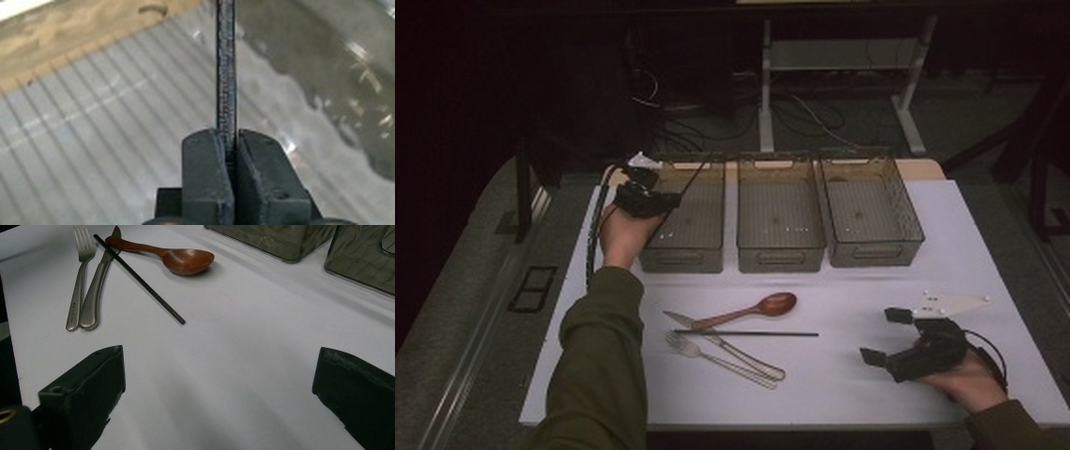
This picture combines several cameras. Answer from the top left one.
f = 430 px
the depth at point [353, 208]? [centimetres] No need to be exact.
Roughly 20 cm.
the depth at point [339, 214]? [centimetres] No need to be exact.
Roughly 20 cm.
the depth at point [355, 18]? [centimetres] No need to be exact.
Roughly 19 cm.
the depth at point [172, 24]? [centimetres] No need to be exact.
Roughly 27 cm.
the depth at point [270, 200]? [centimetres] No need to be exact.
Roughly 8 cm.
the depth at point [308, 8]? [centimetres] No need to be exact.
Roughly 17 cm.
